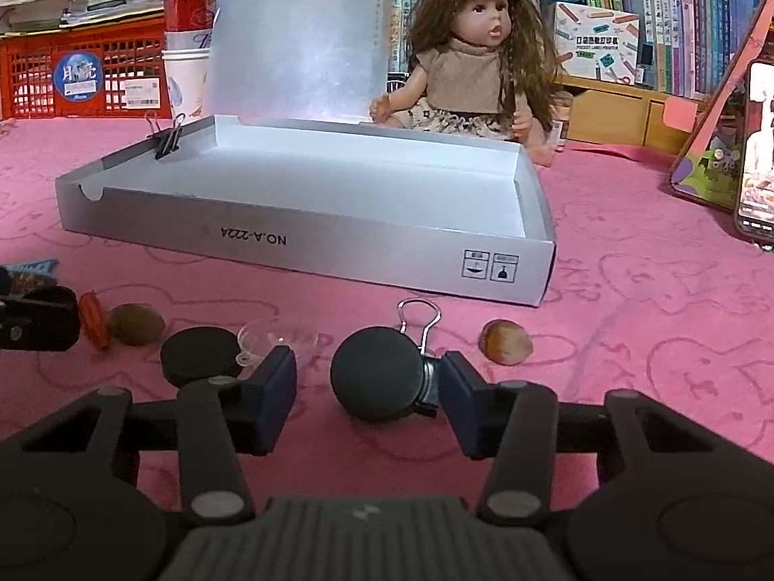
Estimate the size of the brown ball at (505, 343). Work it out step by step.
Actual size ≈ 1.8 cm
Edges: (496, 362), (516, 323)
Size in pixels = √((516 - 496)² + (362 - 323)²) = 44 px
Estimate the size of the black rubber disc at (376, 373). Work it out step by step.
Actual size ≈ 3.4 cm
Edges: (376, 326), (376, 422)
Size in pixels = 422 - 326 = 96 px
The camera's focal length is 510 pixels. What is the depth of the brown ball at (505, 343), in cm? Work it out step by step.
Depth = focal length × actual size / size in pixels = 510 × 1.8 / 44 = 20.9 cm
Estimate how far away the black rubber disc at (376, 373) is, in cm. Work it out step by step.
Depth = focal length × actual size / size in pixels = 510 × 3.4 / 96 = 18.1 cm
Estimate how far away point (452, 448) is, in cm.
16.3
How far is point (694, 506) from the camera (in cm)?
4.8
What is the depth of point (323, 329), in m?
0.224
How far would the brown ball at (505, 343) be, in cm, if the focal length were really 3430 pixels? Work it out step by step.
Depth = focal length × actual size / size in pixels = 3430 × 1.8 / 44 = 140.3 cm
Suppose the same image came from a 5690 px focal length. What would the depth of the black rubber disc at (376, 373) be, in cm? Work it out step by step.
Depth = focal length × actual size / size in pixels = 5690 × 3.4 / 96 = 201.5 cm
